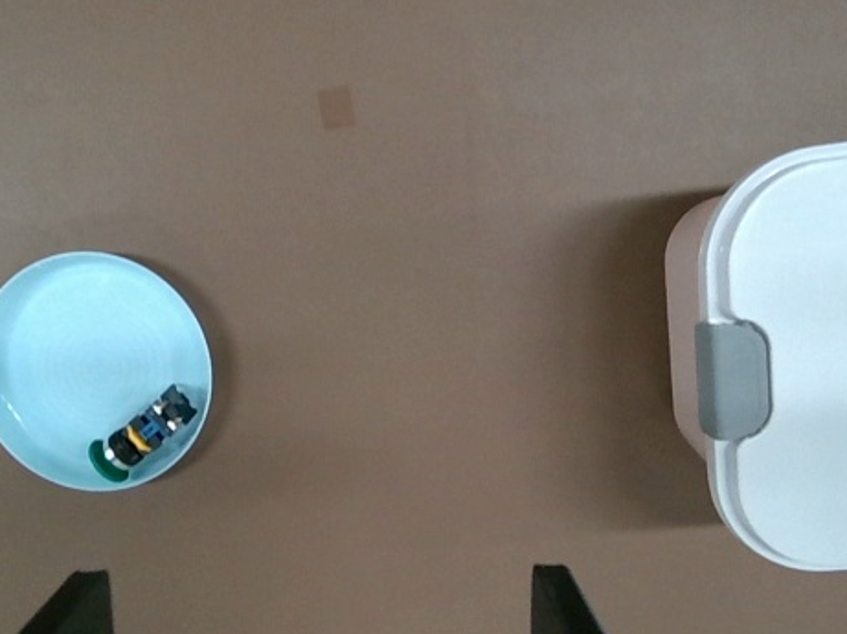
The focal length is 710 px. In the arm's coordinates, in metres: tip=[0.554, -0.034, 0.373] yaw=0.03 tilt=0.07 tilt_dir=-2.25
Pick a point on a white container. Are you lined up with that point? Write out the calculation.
White container: pixel (813, 276)
Where the gripper would land: (382, 321)
Gap right in the image ≈ 0.233 m
Gap up in the image ≈ 0.046 m
Image right, in the arm's axes = (cos(yaw), sin(yaw)) = (cos(0.03), sin(0.03)) = (1.000, 0.030)
Image up, in the arm's axes = (-sin(yaw), cos(yaw)) = (-0.030, 1.000)
Move = gap right × image right + gap up × image up = 0.233 × (1.000, 0.030) + 0.046 × (-0.030, 1.000) = (0.232, 0.053) m
New position = tip + move = (0.554, -0.034) + (0.232, 0.053) = (0.786, 0.019) m
Distance to move = √(0.232² + 0.053²) = 0.238 m
Lined up (within 0.02 m)? 0.238 ≥ 0.02, so no
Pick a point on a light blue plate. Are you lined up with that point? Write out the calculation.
Light blue plate: pixel (85, 335)
Where the gripper would land: (382, 321)
Gap right in the image ≈ -0.230 m
Gap up in the image ≈ -0.009 m
Image right, in the arm's axes = (cos(yaw), sin(yaw)) = (cos(0.03), sin(0.03)) = (1.000, 0.030)
Image up, in the arm's axes = (-sin(yaw), cos(yaw)) = (-0.030, 1.000)
Move = gap right × image right + gap up × image up = -0.230 × (1.000, 0.030) + (-0.009) × (-0.030, 1.000) = (-0.230, -0.016) m
New position = tip + move = (0.554, -0.034) + (-0.230, -0.016) = (0.324, -0.050) m
Distance to move = √((-0.230)² + (-0.016)²) = 0.231 m
Lined up (within 0.02 m)? 0.231 ≥ 0.02, so no
